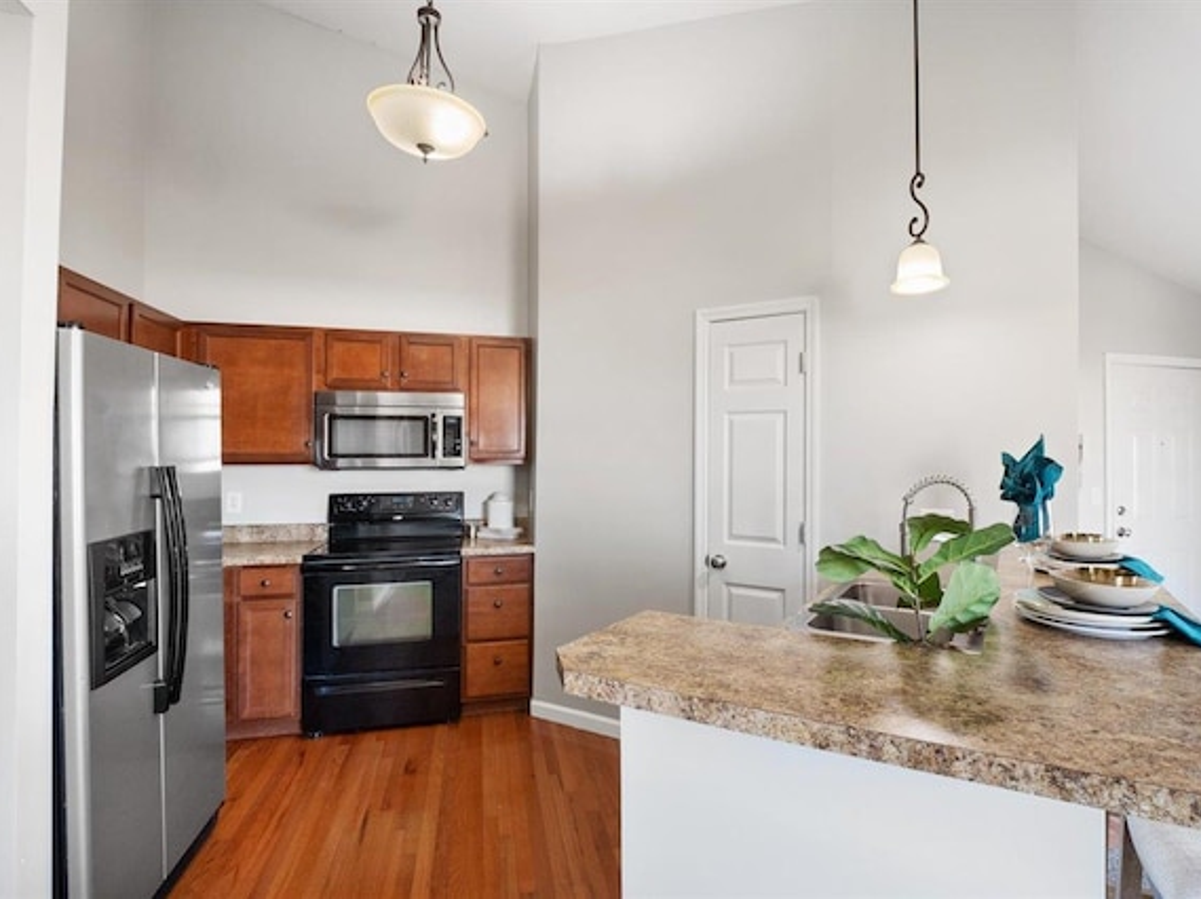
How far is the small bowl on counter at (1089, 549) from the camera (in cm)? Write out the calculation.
Edge pixels: (1048, 545), (1119, 548)
Physical span ≈ 19.5 cm
Span in the image = √((1119 − 1048)² + (548 − 545)²) = 71 px
Focal length ≈ 590 px
Distance from the camera = focal length × physical span / span in the image = 590 × 19.5 / 71 = 162.0 cm
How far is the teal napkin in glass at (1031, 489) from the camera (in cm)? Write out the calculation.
Edge pixels: (1039, 435), (1038, 540)
Physical span ≈ 33.5 cm
Span in the image = √((1039 − 1038)² + (540 − 435)²) = 105 px
Distance from the camera = focal length × physical span / span in the image = 590 × 33.5 / 105 = 188.2 cm
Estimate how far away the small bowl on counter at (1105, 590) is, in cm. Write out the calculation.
Edge pixels: (1050, 577), (1158, 595)
Physical span ≈ 23.6 cm
Span in the image = √((1158 − 1050)² + (595 − 577)²) = 109 px
Distance from the camera = focal length × physical span / span in the image = 590 × 23.6 / 109 = 127.7 cm
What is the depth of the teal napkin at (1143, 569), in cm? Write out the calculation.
Edge pixels: (1119, 560), (1164, 579)
Physical span ≈ 12.6 cm
Span in the image = √((1164 − 1119)² + (579 − 560)²) = 49 px
Distance from the camera = focal length × physical span / span in the image = 590 × 12.6 / 49 = 151.7 cm
